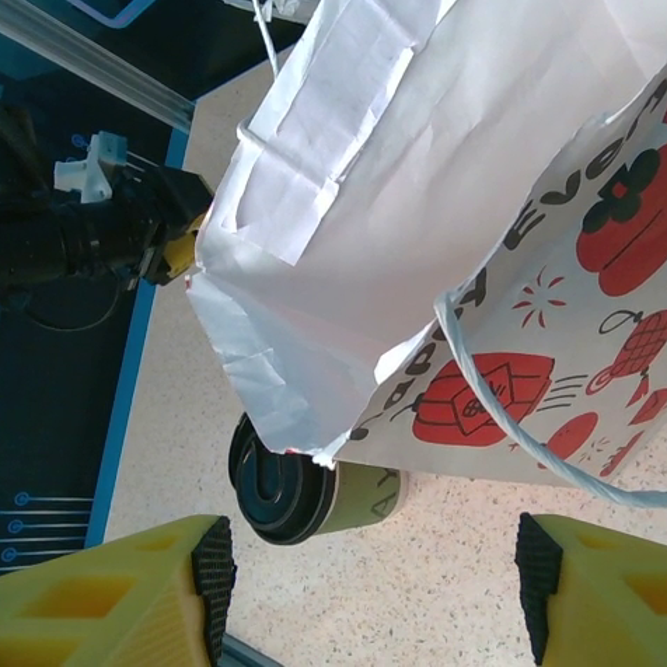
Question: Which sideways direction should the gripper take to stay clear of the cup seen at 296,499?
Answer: right

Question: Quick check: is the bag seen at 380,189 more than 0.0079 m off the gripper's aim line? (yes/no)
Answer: yes

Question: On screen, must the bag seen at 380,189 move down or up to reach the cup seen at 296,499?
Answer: down

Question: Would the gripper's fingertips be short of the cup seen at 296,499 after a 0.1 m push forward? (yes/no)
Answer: yes

